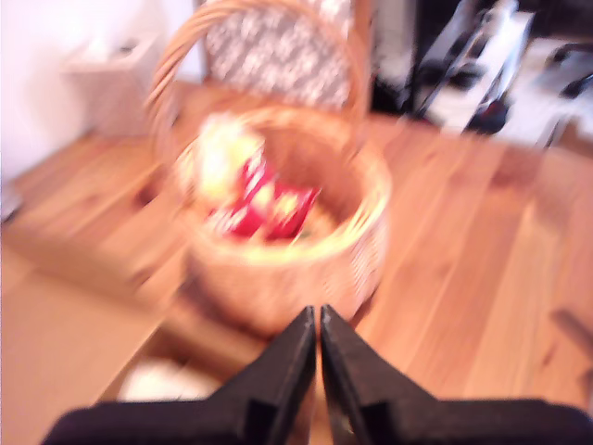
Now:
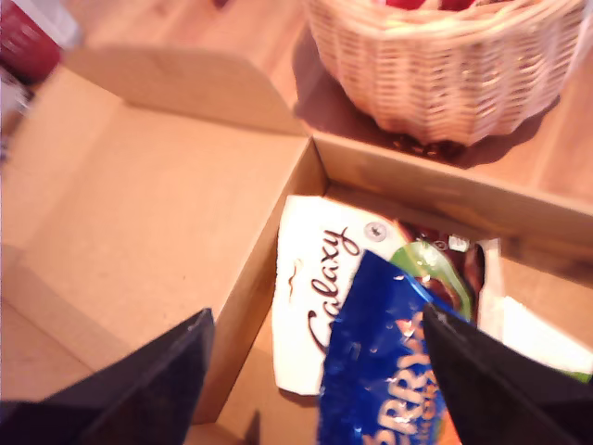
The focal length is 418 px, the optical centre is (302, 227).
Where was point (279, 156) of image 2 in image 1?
[131, 336]
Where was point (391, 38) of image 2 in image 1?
[219, 260]
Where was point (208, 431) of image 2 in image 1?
out of view
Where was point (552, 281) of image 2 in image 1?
out of view
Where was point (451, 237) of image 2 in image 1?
hidden
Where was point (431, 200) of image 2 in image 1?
hidden
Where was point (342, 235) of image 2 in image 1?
hidden
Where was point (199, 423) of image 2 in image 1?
out of view
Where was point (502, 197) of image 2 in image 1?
hidden
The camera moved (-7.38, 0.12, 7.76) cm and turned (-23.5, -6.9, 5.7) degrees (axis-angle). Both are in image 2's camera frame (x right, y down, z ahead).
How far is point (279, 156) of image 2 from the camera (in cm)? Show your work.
Same point in image 1: (131, 336)
Lens distortion: small
Corrected for the turn = (131, 336) rotated by (23.5, 6.9, -5.7) degrees = (194, 174)
Shift in x = 194 − 279 = -85 px
Pixels from centre = 194 − 302 = -108 px
Depth = (focal length × move right − pixels from centre × move ahead) / shift = (418 × (-7.38) − (-108) × 7.76) / (-85) = (-3084.84 − (-838.08)) / (-85) = -2246.76 / (-85) = 26.4 cm
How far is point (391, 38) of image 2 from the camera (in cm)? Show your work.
Same point in image 1: (219, 260)
Lens distortion: small
Corrected for the turn = (219, 260) rotated by (23.5, 6.9, -5.7) degrees = (263, 90)
Shift in x = 263 − 391 = -128 px
Pixels from centre = 263 − 302 = -39 px
Depth = (focal length × move right − pixels from centre × move ahead) / shift = (418 × (-7.38) − (-39) × 7.76) / (-128) = (-3084.84 − (-302.64)) / (-128) = -2782.2 / (-128) = 21.7 cm
